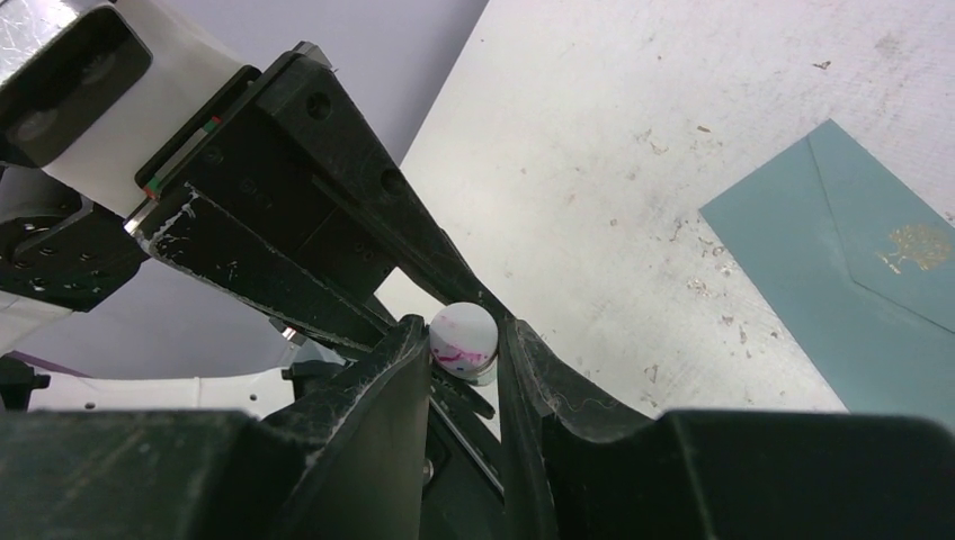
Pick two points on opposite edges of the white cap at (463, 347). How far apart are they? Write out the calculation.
True span ≈ 2.2 cm
Endpoints: (463, 302), (463, 380)
Span in the image = 380 - 302 = 78 px
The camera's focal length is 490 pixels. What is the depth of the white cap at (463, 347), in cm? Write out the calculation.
Distance from the camera = focal length · true span / span in the image = 490 · 2.2 / 78 = 13.8 cm
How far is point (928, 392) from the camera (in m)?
0.285
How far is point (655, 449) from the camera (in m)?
0.036
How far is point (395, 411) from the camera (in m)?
0.085
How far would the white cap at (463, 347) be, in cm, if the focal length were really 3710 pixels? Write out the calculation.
Distance from the camera = focal length · true span / span in the image = 3710 · 2.2 / 78 = 104.6 cm
